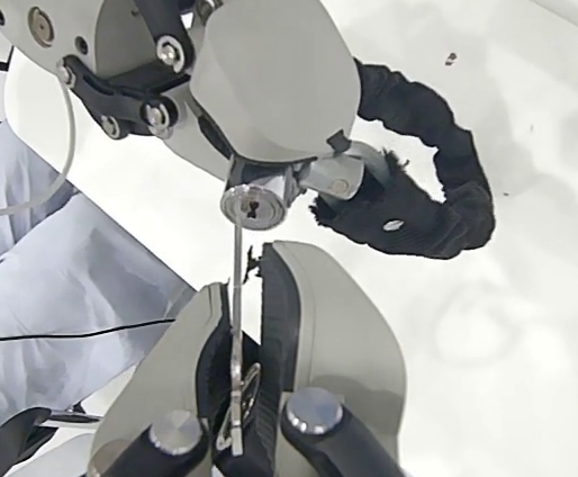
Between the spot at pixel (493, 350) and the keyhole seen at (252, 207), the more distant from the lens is the spot at pixel (493, 350).
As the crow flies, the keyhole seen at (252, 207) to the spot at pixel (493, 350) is 0.321 m.
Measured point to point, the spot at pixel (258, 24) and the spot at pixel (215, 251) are 0.394 m apart.
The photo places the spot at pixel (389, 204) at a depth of 0.174 m.
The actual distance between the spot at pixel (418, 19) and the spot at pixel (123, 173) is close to 0.331 m.
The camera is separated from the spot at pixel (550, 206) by 0.383 m.
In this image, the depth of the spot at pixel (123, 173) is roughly 0.572 m.
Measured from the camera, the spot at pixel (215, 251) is 0.525 m away.
